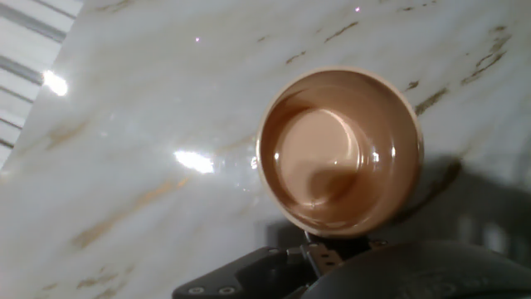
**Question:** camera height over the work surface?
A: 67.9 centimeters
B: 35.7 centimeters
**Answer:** B

